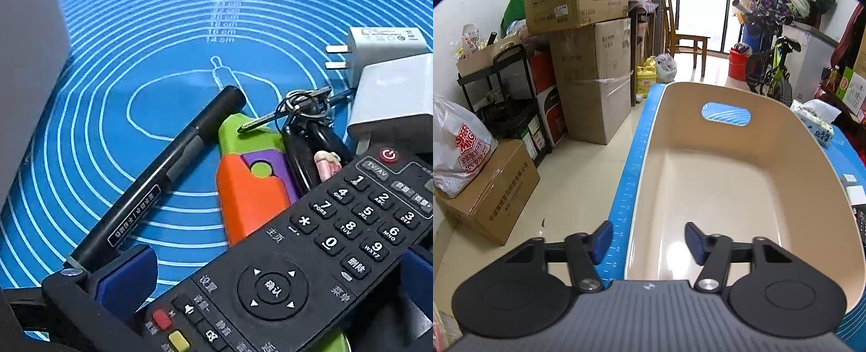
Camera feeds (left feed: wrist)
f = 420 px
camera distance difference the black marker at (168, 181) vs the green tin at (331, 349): 76 millimeters
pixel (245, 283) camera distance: 144 millimeters
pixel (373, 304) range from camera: 147 millimeters
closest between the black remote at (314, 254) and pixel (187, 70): the black remote at (314, 254)
